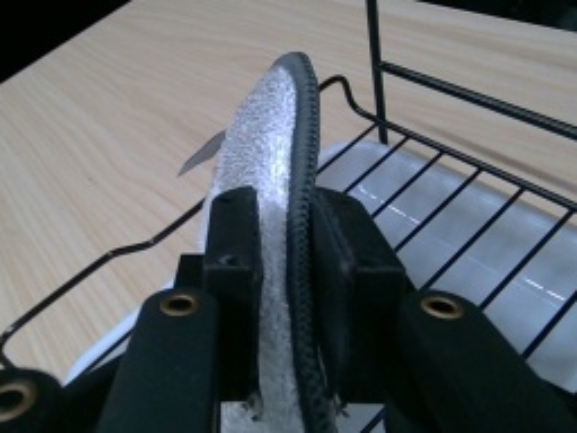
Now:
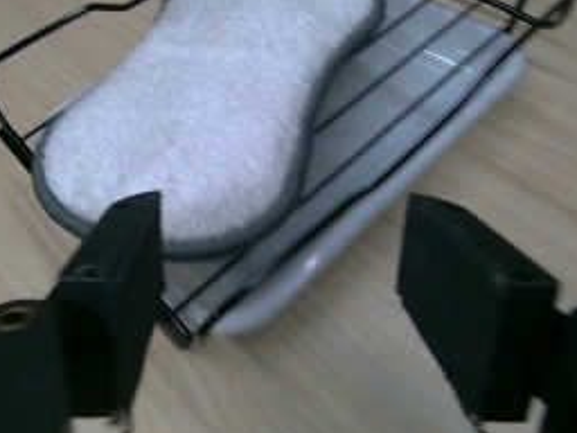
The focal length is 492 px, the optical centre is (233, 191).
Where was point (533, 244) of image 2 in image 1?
out of view
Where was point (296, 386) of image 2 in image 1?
out of view
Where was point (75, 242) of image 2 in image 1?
out of view
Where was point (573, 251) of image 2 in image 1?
out of view
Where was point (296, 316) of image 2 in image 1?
out of view
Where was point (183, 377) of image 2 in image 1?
out of view
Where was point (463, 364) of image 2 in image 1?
on the gripper
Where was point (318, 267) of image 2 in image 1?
out of view
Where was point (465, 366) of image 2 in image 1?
on the gripper
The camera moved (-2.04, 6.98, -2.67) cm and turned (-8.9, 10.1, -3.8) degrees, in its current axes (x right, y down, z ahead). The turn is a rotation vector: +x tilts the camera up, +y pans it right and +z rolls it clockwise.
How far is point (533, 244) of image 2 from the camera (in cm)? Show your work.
Same point in image 1: out of view, so can't triangulate
Depth by eye ≈ 18.3 cm
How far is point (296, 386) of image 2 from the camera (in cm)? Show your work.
Same point in image 1: out of view, so can't triangulate
Depth by eye ≈ 16.6 cm
